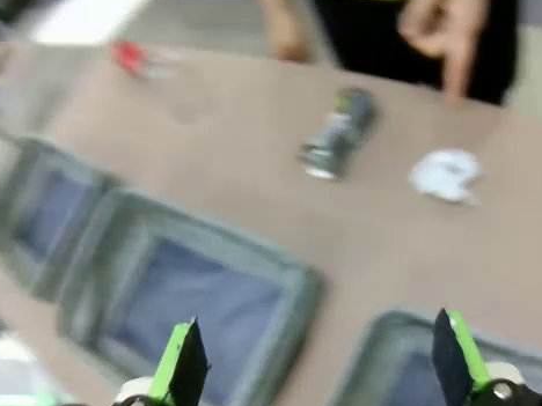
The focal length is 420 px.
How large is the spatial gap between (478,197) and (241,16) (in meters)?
1.979

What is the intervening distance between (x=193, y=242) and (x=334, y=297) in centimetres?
19.9

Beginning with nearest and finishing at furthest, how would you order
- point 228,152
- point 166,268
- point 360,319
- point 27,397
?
point 360,319, point 166,268, point 228,152, point 27,397

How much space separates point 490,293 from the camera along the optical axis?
39.3 cm

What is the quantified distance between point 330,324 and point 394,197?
0.163 metres

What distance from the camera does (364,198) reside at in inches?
19.38

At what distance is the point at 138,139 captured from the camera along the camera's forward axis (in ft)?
2.280

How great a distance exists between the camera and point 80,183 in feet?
2.302

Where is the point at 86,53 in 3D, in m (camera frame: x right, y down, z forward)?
(-0.590, -0.476, 1.212)

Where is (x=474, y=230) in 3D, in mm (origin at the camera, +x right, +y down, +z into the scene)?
(220, 29, 426)

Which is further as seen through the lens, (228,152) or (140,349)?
(228,152)

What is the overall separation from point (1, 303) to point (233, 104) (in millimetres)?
561

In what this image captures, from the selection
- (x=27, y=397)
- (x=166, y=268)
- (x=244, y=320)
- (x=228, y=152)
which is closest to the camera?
(x=244, y=320)

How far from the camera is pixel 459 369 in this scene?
10.8 cm

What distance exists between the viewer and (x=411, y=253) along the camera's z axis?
44.4cm

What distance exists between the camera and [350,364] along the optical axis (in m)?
0.341

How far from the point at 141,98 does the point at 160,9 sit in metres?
2.079

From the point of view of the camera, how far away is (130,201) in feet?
1.774

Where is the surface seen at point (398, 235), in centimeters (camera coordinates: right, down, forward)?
(14.2, 3.6, 45.7)

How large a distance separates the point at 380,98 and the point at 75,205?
521mm

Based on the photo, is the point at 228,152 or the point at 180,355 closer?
the point at 180,355

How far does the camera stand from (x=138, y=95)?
752 mm

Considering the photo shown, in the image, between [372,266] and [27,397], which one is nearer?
[372,266]
